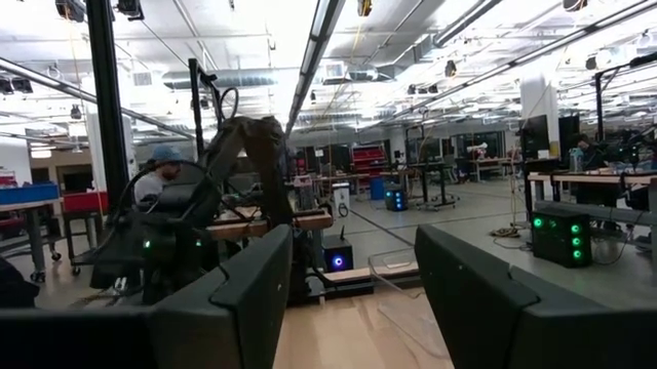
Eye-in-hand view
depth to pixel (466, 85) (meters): 5.69
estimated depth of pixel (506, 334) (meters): 0.06
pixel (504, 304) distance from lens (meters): 0.06
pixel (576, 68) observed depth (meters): 4.71
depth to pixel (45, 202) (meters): 3.51
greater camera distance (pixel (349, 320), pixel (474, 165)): pixel (474, 165)
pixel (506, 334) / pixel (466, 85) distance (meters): 6.32
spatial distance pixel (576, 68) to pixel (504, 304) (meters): 6.05
